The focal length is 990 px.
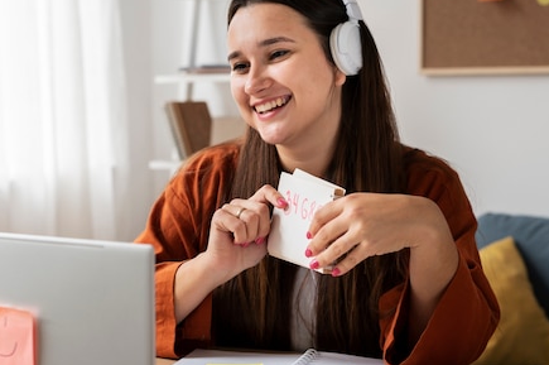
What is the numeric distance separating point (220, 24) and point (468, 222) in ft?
6.47

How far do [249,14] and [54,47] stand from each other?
1.43m

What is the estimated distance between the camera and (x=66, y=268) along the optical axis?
984mm

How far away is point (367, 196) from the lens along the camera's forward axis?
4.29 ft

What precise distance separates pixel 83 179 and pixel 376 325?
1.65 metres

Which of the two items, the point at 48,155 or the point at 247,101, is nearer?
the point at 247,101

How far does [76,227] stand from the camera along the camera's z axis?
3.01 m

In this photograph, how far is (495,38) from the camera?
3024mm

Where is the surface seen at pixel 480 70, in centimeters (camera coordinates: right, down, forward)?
(63, -35, 304)

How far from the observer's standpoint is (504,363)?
2.58 metres

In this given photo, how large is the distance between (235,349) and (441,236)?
0.41 meters

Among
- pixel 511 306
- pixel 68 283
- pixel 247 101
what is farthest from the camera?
pixel 511 306

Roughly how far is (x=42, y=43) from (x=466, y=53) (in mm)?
1279

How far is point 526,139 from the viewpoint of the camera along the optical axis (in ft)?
9.90

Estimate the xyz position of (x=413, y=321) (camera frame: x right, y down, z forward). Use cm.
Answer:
(21, 21, 150)

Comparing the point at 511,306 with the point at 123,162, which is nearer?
the point at 511,306

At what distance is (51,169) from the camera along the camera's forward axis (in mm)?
2895

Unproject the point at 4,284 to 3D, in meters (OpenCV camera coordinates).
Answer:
(-0.28, 0.11, 1.02)

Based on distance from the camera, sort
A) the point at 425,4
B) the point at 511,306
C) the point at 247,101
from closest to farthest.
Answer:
the point at 247,101
the point at 511,306
the point at 425,4

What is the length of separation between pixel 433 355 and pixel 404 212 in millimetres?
220

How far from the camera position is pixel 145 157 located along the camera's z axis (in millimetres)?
3556

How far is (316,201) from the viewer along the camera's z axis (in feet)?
4.37

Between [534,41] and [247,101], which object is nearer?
[247,101]
